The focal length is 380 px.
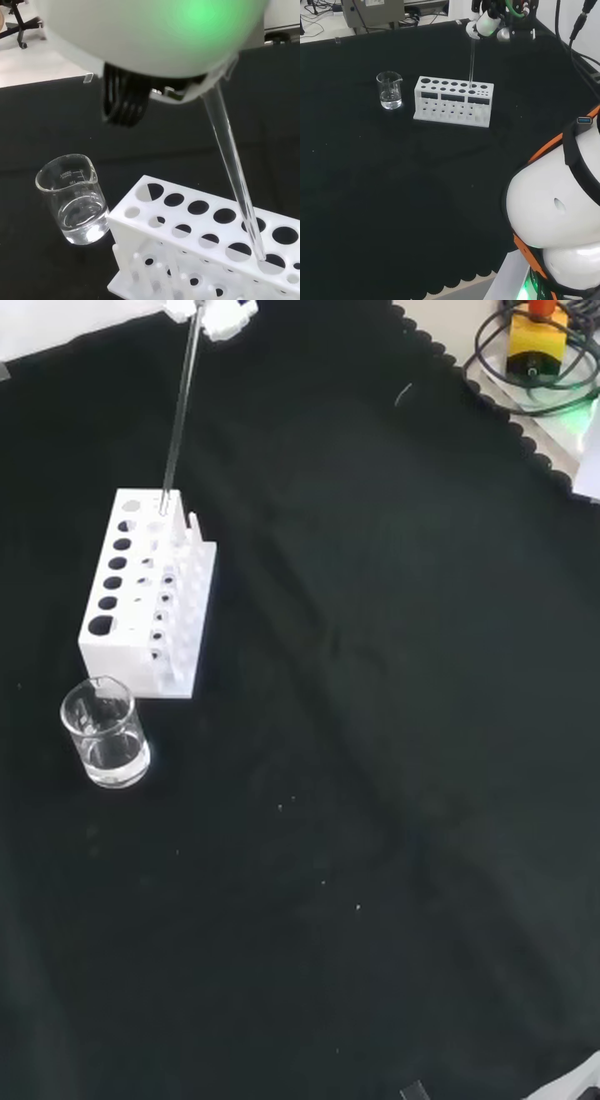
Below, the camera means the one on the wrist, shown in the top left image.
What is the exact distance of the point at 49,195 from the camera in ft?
1.435

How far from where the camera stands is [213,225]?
35.5 cm

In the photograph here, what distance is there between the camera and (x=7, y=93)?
35.72 inches

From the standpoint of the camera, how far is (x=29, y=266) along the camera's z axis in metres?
0.483

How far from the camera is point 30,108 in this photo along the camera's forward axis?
0.827 metres

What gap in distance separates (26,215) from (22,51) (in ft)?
10.412

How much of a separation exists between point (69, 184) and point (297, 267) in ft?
0.989

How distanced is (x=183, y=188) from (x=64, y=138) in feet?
1.190

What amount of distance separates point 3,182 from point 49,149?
0.095 meters

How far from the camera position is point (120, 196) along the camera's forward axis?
55.0 centimetres

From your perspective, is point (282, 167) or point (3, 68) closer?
point (282, 167)

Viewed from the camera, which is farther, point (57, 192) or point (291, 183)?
point (291, 183)

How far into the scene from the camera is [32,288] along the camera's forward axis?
0.454 meters

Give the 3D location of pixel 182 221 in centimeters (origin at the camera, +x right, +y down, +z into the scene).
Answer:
(3.1, 6.9, 37.0)

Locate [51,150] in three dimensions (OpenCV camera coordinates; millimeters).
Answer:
(-174, 2, 680)

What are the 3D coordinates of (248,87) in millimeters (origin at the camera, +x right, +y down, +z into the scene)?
(187, -119, 719)

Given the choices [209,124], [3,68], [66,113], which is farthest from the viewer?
[3,68]

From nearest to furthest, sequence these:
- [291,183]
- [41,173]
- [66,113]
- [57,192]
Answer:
1. [57,192]
2. [41,173]
3. [291,183]
4. [66,113]

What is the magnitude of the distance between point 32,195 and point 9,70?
279.0cm

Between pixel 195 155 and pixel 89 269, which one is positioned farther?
pixel 195 155

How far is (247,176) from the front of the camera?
52.9 centimetres

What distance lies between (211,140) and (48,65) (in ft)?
8.789

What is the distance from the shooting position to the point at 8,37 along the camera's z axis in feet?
12.447
